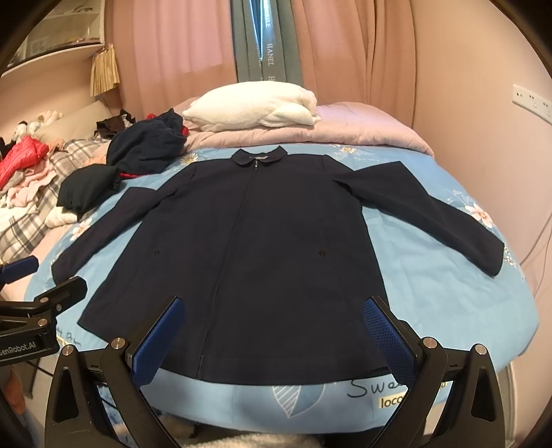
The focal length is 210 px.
> i need the depth for the point at (281, 225)
(Unit: metres) Roughly is fine. Just the number.
0.37
> Compute the depth of the point at (403, 226) in camera coordinates. (Unit: metres) Roughly is fine. Just the number.
0.34
> Which one is deeper in the image, the point at (316, 158) or the point at (118, 107)?
point at (118, 107)
> What is the depth value of the point at (401, 315), in metres? Roughly is fine. Just the number.
0.22
> Tell me the distance from the viewpoint to the point at (251, 319). (Unit: metres) Roughly is fine. Just the number.
0.24
> distance from camera to the point at (374, 129), in metres? Roughly is fine. Just the number.
0.66
> Taking depth into account, what's the distance between the point at (403, 226) and the point at (374, 129), in metres? Roughly is fine. Just the number.
0.51
> Find the distance between the point at (316, 158) and the point at (281, 225). (Unit: metres) Roughly is fine. Just the number.
0.29
